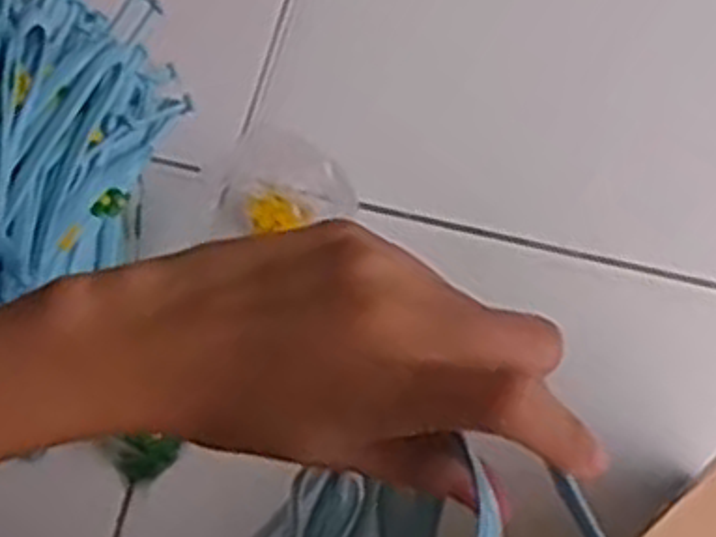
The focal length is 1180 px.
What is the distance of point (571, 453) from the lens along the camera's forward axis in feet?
0.960

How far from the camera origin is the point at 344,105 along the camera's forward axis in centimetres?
105.0

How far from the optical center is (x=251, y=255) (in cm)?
33.2

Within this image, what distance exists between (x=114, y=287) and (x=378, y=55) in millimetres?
739

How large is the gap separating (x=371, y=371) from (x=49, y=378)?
0.300ft

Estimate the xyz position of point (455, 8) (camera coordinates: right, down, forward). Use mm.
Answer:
(83, -228, 1038)

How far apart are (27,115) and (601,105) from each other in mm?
614

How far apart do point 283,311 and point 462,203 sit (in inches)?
31.83

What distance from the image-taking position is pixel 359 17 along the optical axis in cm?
101.9

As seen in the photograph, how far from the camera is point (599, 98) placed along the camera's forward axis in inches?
43.52

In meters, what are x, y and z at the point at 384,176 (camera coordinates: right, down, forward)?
(0.022, -0.084, 1.086)

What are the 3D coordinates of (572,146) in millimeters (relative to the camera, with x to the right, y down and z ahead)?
(196, -113, 1114)

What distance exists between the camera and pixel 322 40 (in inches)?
40.06

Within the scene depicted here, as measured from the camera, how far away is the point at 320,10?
39.52 inches

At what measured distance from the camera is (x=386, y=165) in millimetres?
1080

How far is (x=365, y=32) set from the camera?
3.365 ft
